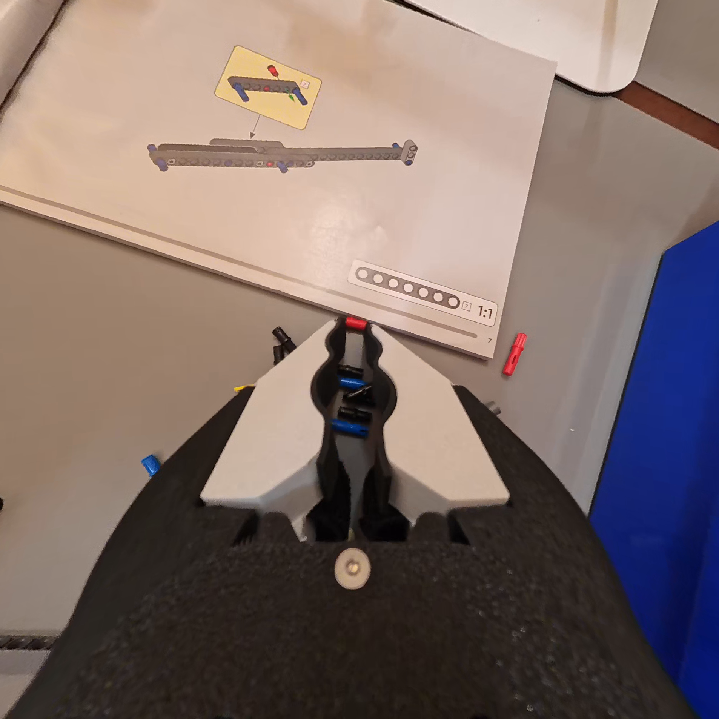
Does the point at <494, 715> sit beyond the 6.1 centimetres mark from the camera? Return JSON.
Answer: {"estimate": false}
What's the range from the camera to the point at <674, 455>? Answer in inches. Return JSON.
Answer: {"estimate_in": 4.9}
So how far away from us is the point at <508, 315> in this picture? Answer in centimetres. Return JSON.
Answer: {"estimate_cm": 16.5}
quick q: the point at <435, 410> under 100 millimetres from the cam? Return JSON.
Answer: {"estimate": true}
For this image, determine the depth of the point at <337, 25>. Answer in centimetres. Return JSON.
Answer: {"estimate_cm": 17.6}
